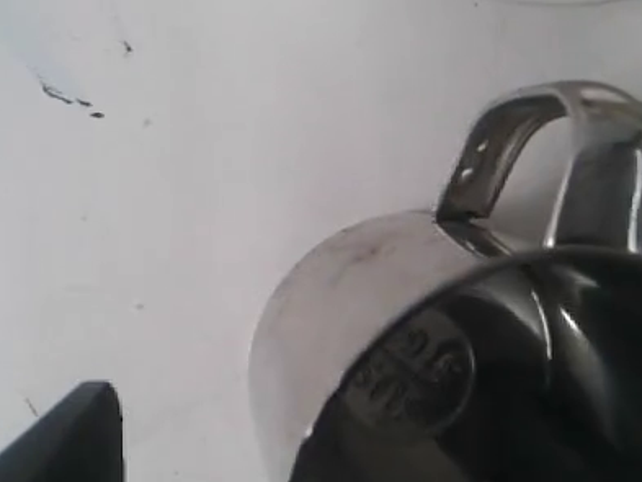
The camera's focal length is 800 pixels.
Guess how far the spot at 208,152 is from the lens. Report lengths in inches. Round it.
7 inches
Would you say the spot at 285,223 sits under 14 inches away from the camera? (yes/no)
yes
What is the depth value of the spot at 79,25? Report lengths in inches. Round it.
7 inches
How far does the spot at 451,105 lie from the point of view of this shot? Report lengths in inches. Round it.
8 inches
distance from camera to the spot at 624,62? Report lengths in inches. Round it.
8 inches
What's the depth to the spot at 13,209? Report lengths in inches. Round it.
7 inches
